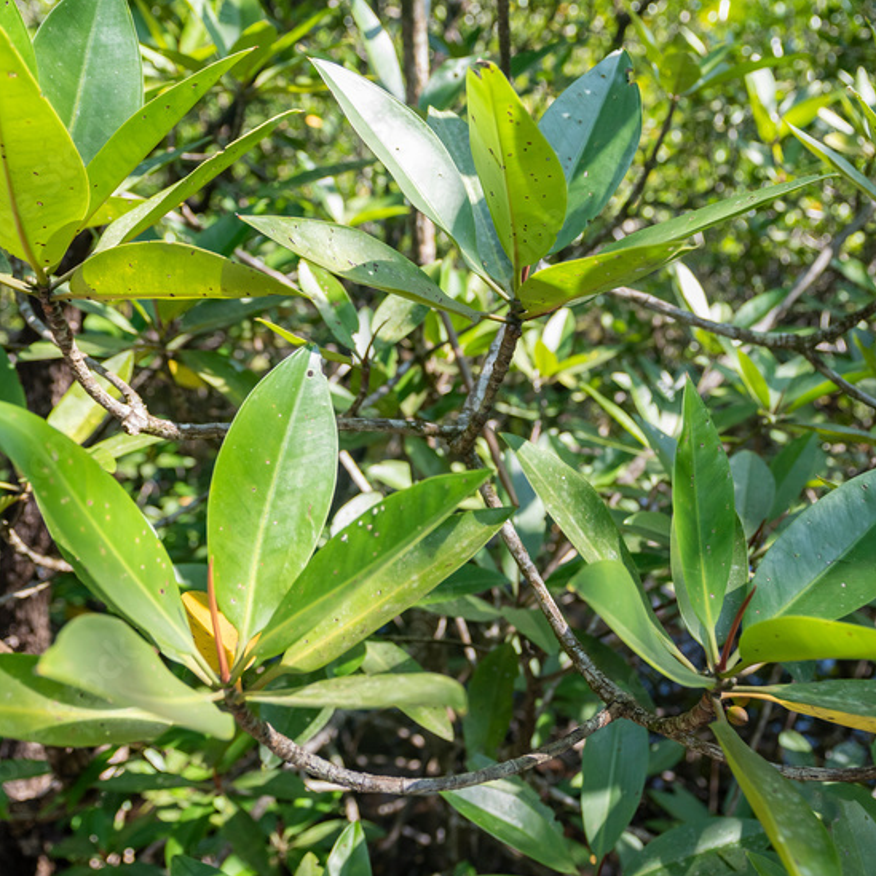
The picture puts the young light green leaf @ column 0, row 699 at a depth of 0.296 meters.
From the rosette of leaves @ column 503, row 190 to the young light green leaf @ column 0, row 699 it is 0.239 meters.
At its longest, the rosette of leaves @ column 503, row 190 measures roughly 0.225 meters.
